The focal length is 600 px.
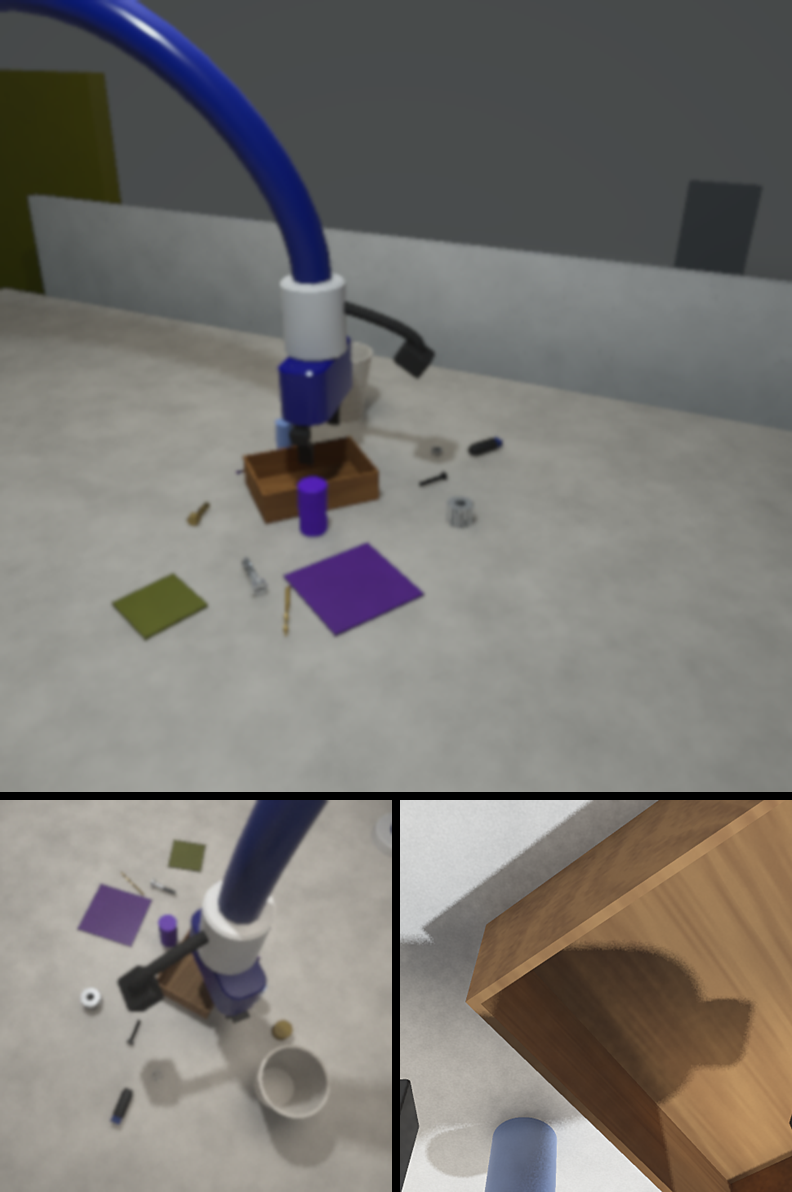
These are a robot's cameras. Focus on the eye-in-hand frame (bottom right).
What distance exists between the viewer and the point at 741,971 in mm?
160

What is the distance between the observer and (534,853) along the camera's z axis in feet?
0.469

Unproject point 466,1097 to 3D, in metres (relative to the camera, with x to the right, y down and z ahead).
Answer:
(-0.040, 0.032, 0.185)

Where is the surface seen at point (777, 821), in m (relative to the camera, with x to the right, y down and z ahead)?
(0.042, -0.040, 0.138)

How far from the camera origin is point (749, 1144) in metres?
0.196

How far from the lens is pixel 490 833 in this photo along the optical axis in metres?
0.140

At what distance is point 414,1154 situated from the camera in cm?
19.9

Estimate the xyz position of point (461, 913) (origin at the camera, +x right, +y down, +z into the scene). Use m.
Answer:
(-0.034, -0.021, 0.151)

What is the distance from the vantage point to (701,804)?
119 mm

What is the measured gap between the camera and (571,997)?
16.2cm

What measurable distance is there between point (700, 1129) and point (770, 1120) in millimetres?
22

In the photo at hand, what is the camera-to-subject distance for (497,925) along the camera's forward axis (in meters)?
0.146

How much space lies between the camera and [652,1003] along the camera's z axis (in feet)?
0.540
